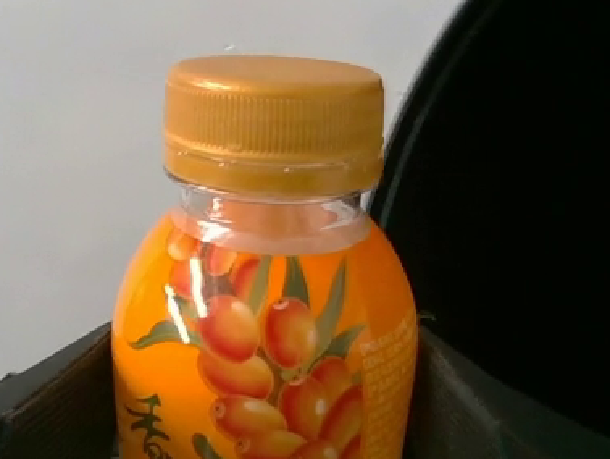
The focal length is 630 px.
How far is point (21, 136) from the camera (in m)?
0.544
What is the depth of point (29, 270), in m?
0.591
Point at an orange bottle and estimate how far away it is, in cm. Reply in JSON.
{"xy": [263, 341], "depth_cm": 10.6}
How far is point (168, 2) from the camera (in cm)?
50.2
